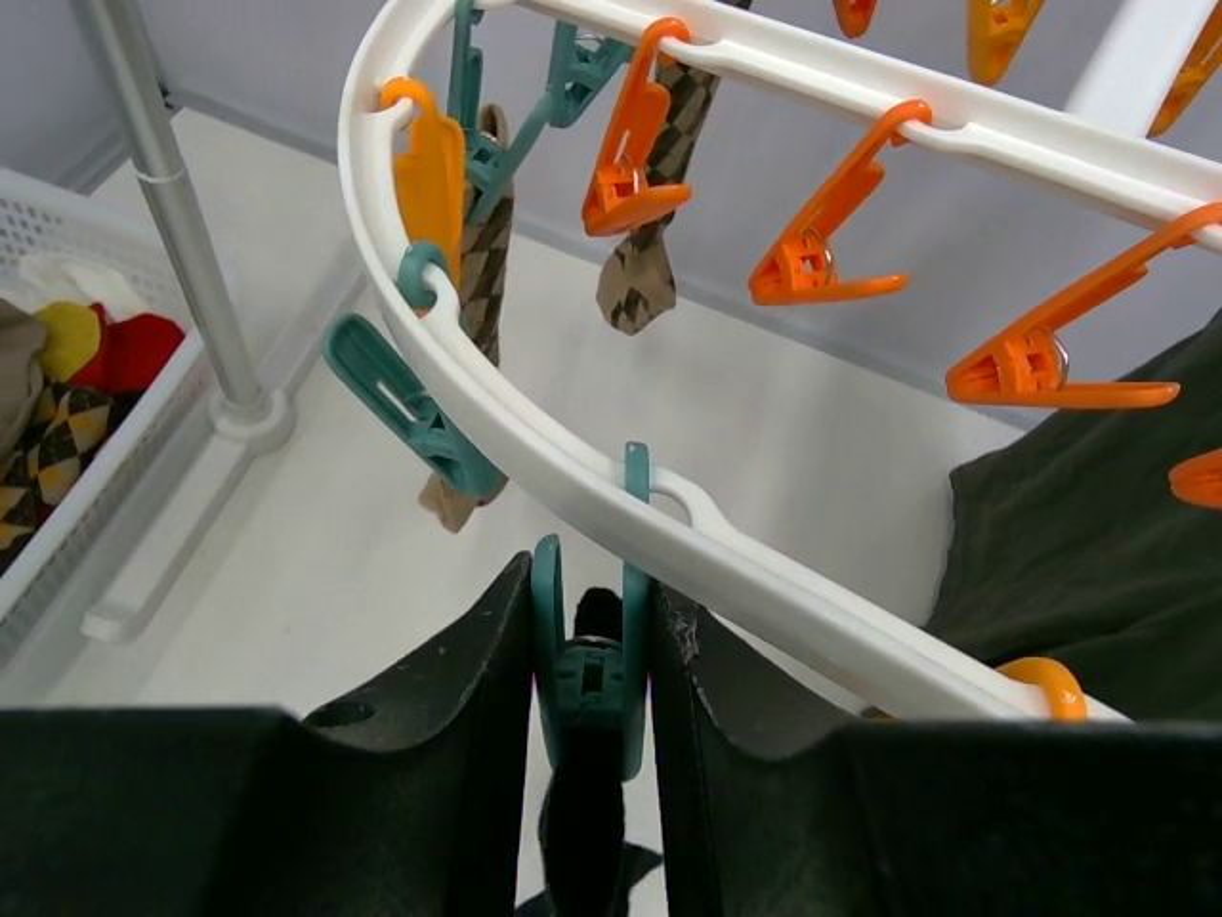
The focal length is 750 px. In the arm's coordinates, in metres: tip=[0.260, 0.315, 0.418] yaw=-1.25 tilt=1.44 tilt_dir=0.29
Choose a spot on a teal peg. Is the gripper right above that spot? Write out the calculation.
Teal peg: at (590, 673)
Going straight down, the gripper lands at: (592, 566)
Error right in the image ≈ -0.003 m
Error up in the image ≈ -0.025 m
Image right, in the arm's axes = (cos(yaw), sin(yaw)) = (cos(-1.25), sin(-1.25)) = (0.315, -0.949)
Image up, in the arm's axes = (-sin(yaw), cos(yaw)) = (0.949, 0.315)
Move = error right × image right + error up × image up = -0.003 × (0.315, -0.949) + (-0.025) × (0.949, 0.315) = (-0.025, -0.005) m
Goal = tip + move = (0.260, 0.315) + (-0.025, -0.005) = (0.235, 0.310) m
Length of the move = √((-0.025)² + (-0.005)²) = 0.025 m
Lined up (within 0.02 m)? 0.025 ≥ 0.02, so no
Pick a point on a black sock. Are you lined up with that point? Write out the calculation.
Black sock: at (583, 841)
Going straight down, the gripper lands at: (592, 566)
Error right in the image ≈ -0.002 m
Error up in the image ≈ -0.050 m
Image right, in the arm's axes = (cos(yaw), sin(yaw)) = (cos(-1.25), sin(-1.25)) = (0.315, -0.949)
Image up, in the arm's axes = (-sin(yaw), cos(yaw)) = (0.949, 0.315)
Move = error right × image right + error up × image up = -0.002 × (0.315, -0.949) + (-0.050) × (0.949, 0.315) = (-0.048, -0.014) m
Goal = tip + move = (0.260, 0.315) + (-0.048, -0.014) = (0.212, 0.301) m
Length of the move = √((-0.048)² + (-0.014)²) = 0.050 m
Lined up (within 0.02 m)? 0.050 ≥ 0.02, so no
